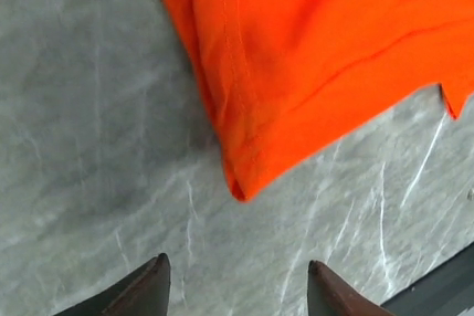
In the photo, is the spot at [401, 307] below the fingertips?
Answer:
Yes.
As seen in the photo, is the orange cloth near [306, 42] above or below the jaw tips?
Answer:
Above.
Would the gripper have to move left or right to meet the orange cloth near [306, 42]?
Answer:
Right.
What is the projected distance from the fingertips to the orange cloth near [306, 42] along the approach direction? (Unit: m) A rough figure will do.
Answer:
0.07m.
